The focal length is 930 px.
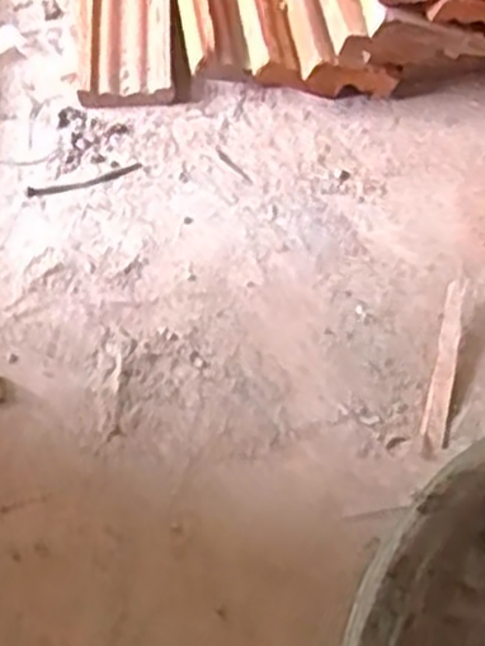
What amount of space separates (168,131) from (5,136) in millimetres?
106

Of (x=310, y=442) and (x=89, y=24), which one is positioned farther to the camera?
(x=89, y=24)

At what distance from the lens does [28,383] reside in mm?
520

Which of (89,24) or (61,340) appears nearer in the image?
(61,340)

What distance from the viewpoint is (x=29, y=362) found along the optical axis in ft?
1.72

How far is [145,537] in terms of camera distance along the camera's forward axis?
19.06 inches

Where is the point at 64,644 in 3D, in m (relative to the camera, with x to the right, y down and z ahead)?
(-0.089, 0.158, 0.464)

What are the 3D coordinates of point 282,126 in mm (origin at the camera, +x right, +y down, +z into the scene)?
(25, -126, 595)

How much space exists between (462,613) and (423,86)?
14.92 inches

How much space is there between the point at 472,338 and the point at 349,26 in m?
0.19

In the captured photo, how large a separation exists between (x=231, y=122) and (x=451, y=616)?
1.187 ft

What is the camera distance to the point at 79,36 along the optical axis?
0.62 metres

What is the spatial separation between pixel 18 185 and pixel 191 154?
110 mm

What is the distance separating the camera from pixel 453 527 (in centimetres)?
31.9

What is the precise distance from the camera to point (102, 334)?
533mm

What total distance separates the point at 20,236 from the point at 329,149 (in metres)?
0.20

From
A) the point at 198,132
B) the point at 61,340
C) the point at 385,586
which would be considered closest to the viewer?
the point at 385,586

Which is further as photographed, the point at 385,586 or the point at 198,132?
the point at 198,132

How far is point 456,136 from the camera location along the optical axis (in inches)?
23.25

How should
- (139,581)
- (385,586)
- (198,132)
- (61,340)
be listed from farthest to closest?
(198,132) > (61,340) > (139,581) > (385,586)

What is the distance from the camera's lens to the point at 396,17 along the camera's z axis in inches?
20.64

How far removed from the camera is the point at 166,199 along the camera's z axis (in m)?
0.57

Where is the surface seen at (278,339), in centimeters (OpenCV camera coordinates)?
(2.0, 0.9, 53.0)
